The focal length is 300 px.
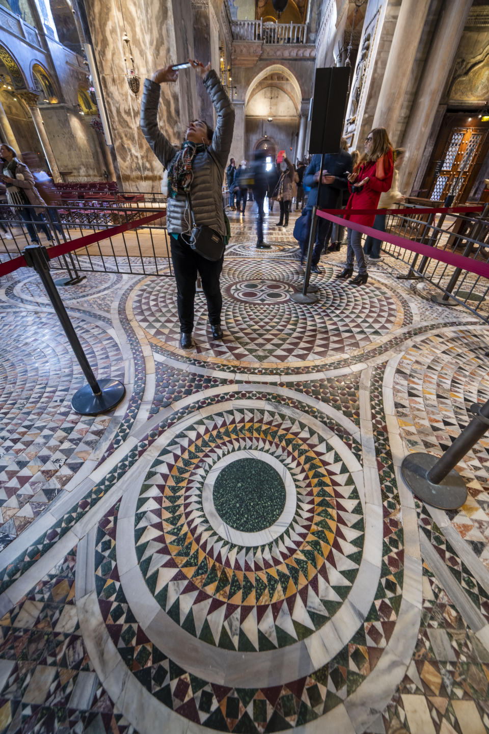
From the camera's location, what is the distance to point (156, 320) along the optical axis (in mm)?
3252

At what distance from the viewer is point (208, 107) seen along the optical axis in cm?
1103

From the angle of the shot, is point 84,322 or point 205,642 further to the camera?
point 84,322

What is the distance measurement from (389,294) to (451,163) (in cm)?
822

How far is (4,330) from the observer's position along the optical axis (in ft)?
10.3

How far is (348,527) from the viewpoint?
1433 mm

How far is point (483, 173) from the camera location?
9125 millimetres

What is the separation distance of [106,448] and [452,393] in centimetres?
247

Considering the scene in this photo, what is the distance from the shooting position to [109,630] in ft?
3.67

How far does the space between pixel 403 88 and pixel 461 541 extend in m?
8.86

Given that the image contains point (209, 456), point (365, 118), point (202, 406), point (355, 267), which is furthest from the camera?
point (365, 118)

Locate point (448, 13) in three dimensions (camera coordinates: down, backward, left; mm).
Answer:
(-7617, -6430, -4399)

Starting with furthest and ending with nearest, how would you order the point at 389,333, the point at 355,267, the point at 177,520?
the point at 355,267, the point at 389,333, the point at 177,520

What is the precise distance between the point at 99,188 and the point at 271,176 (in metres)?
9.11

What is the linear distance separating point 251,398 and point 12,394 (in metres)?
1.80

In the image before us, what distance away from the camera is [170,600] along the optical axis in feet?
3.93

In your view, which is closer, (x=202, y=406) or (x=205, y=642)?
(x=205, y=642)

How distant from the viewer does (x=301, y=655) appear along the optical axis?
3.49ft

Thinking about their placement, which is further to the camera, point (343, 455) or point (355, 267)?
point (355, 267)

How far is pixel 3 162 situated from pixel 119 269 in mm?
3040

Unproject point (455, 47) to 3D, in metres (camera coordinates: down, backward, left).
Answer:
(-6.81, -6.37, -4.50)

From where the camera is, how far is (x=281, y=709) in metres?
0.97

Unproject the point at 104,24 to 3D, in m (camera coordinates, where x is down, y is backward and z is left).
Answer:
(-7.50, -6.54, 3.08)
